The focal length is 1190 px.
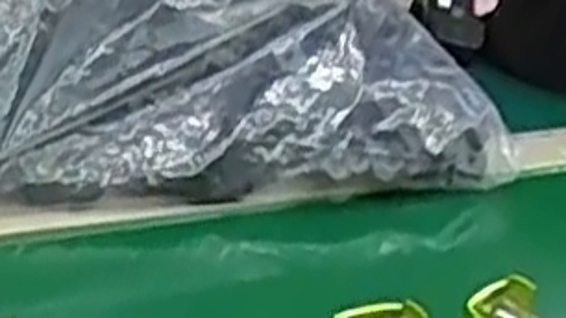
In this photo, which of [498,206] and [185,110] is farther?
[498,206]

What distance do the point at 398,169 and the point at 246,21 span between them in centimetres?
14.1

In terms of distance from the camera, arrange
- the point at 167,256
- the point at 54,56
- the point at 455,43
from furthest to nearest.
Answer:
1. the point at 455,43
2. the point at 167,256
3. the point at 54,56

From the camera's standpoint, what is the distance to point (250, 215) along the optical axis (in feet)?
2.538

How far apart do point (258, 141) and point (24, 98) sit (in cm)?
15.7

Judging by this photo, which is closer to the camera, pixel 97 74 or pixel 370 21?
pixel 97 74

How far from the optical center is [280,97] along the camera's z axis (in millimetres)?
782

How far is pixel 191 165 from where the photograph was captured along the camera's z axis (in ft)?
2.427

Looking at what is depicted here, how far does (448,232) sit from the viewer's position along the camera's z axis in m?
0.842

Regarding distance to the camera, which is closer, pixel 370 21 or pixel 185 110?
pixel 185 110

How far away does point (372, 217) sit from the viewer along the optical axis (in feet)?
2.660

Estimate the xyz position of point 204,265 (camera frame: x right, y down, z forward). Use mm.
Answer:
(-54, 73, 819)

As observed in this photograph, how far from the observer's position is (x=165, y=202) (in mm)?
747

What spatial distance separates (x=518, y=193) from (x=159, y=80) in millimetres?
272

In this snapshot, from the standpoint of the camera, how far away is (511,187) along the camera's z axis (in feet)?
2.814

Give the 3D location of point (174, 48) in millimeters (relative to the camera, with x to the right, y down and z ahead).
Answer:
(-69, -70, 754)

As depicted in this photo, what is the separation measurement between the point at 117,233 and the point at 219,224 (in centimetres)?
7.2

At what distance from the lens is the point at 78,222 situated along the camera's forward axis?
72.0cm

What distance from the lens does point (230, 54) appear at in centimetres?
82.5

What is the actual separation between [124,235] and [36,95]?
0.353 feet

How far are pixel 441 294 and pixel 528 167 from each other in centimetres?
11.1

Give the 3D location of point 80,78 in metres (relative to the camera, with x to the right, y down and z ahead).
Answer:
(-0.126, -0.050, 0.734)

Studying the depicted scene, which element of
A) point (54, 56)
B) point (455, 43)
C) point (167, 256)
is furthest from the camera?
point (455, 43)
